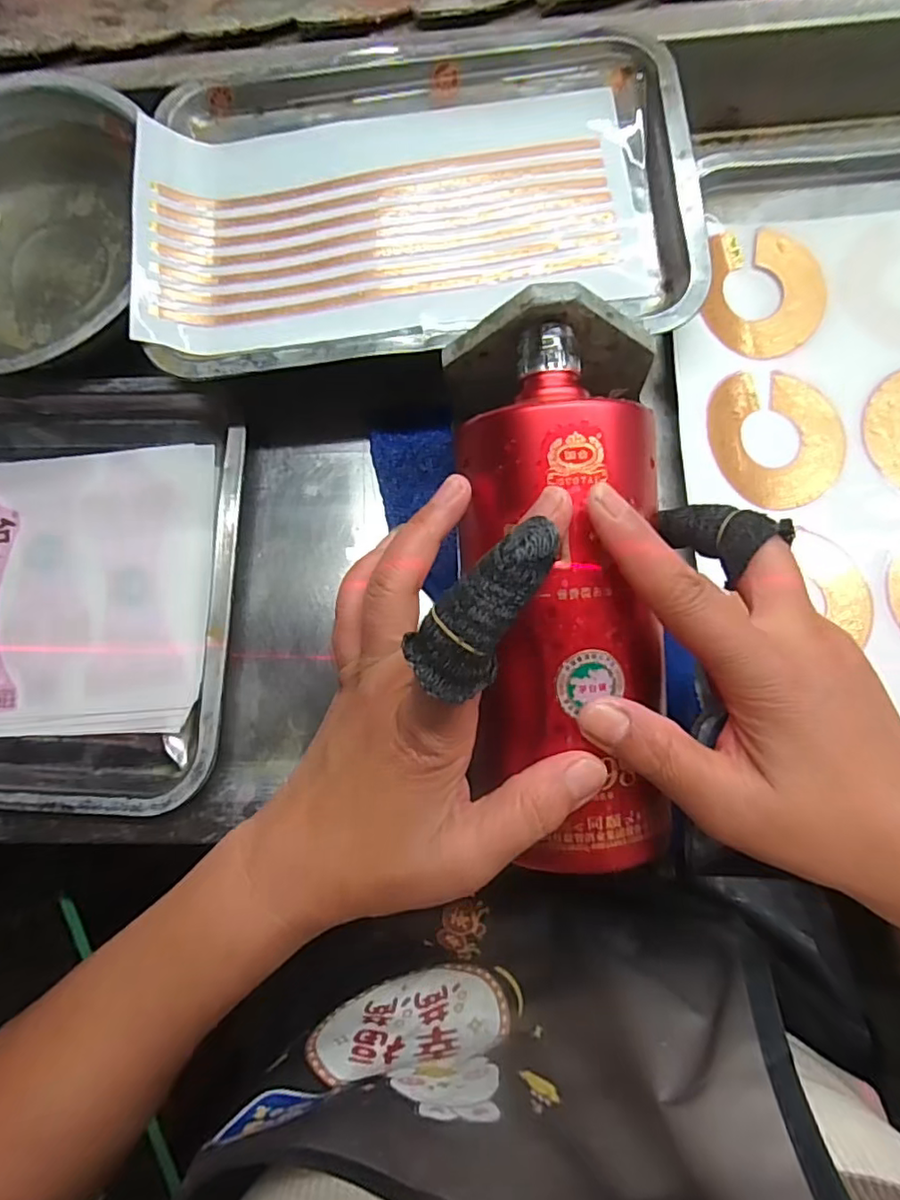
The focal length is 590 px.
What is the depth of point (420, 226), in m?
0.327
